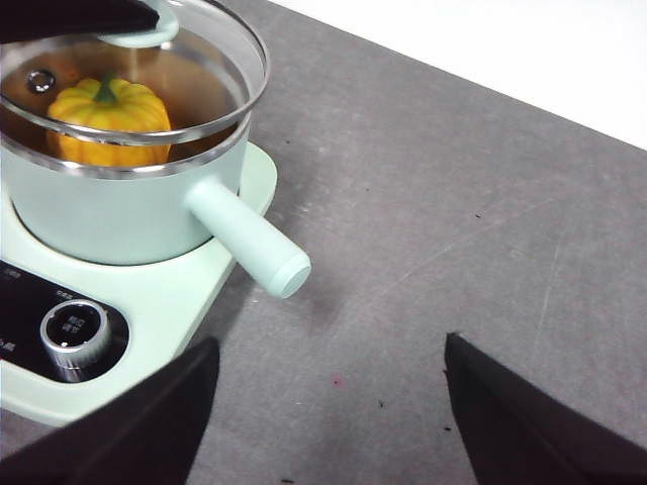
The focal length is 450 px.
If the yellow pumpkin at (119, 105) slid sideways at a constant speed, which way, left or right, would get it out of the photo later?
right
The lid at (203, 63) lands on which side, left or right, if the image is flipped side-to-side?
right
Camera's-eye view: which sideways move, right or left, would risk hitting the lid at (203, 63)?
left
